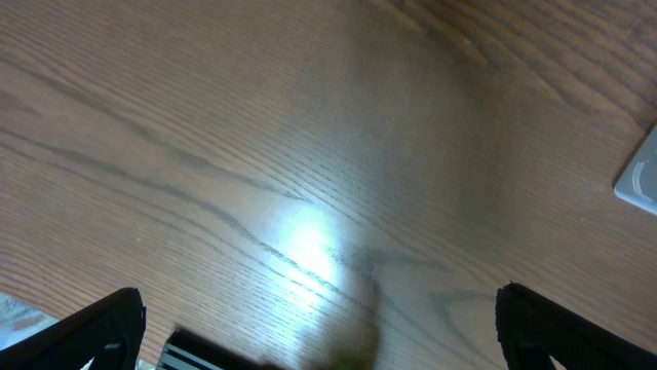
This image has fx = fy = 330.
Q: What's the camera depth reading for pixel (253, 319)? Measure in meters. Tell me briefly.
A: 0.362 m, roughly.
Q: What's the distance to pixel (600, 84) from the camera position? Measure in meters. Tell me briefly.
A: Estimated at 0.282 m.
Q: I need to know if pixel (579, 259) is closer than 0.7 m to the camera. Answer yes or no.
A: Yes.
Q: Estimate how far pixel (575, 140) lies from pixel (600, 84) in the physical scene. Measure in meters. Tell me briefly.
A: Close to 0.049 m.
